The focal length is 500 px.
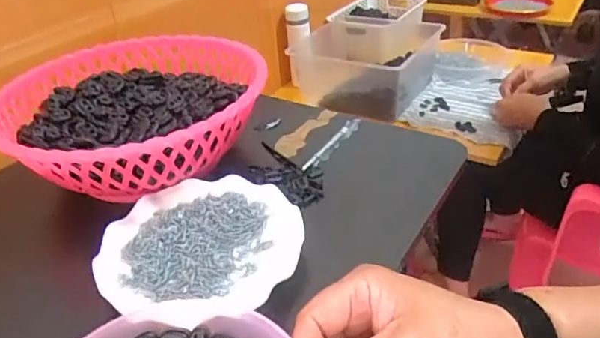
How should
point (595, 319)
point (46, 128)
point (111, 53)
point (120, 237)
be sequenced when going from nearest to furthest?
point (595, 319) < point (120, 237) < point (46, 128) < point (111, 53)

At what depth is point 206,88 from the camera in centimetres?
57.7

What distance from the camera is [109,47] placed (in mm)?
657

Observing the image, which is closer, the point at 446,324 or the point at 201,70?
the point at 446,324

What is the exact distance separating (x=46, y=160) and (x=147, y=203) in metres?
0.104

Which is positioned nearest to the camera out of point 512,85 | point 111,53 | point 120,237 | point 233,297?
point 233,297

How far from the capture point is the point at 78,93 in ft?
1.962

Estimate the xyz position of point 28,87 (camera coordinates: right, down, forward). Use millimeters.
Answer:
(-329, -99, 601)

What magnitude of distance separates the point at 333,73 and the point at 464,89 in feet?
1.121

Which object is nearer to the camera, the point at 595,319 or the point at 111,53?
the point at 595,319

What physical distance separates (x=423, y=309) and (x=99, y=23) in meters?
0.733

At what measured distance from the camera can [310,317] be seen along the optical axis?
279mm

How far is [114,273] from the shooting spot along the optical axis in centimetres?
43.7

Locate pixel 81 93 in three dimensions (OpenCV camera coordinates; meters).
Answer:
(-0.262, -0.091, 0.596)

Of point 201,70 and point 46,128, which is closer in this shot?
point 46,128

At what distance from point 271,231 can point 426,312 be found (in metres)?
0.231

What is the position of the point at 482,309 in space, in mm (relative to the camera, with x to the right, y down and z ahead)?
(106, 81, 290)

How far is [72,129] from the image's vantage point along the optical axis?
0.535m

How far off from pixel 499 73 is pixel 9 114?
1146 mm

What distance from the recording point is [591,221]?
2.885 feet

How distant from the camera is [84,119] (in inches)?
21.66

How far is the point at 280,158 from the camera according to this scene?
1.969 ft

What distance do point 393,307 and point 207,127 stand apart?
0.905 ft
